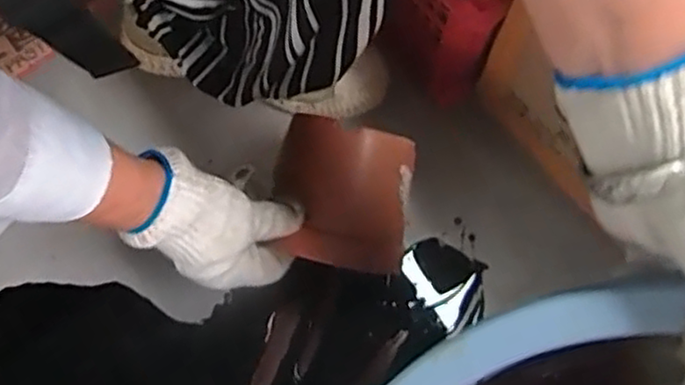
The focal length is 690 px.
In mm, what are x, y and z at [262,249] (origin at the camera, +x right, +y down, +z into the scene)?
(-55, 39, 477)

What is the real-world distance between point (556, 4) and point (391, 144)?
0.282 metres

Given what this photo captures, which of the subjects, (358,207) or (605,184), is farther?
(358,207)

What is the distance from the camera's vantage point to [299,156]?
509 millimetres

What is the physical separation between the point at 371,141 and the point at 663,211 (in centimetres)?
28.7

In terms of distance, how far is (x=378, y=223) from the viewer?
508 millimetres

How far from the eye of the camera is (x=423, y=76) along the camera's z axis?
617mm

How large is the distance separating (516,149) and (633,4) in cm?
42.3

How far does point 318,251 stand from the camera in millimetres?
492

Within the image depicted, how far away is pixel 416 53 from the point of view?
24.02 inches

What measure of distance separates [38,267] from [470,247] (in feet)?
1.218

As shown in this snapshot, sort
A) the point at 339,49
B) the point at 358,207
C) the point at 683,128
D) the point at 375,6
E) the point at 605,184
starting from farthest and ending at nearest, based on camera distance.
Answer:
1. the point at 358,207
2. the point at 339,49
3. the point at 375,6
4. the point at 605,184
5. the point at 683,128

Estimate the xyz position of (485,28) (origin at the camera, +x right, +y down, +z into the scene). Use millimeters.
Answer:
(109, -126, 530)

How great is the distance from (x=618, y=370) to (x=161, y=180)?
291mm

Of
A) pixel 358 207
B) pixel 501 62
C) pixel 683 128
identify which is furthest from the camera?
pixel 501 62

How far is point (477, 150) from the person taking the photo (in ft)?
2.055

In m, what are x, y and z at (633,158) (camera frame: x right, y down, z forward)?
(0.098, -0.011, 0.232)

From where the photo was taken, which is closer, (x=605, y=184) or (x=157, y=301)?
(x=605, y=184)

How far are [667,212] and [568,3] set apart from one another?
7.7 cm

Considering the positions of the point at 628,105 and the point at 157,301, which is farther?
the point at 157,301

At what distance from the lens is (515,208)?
24.40 inches

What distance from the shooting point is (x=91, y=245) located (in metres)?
0.590

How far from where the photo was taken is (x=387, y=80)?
61.9 centimetres
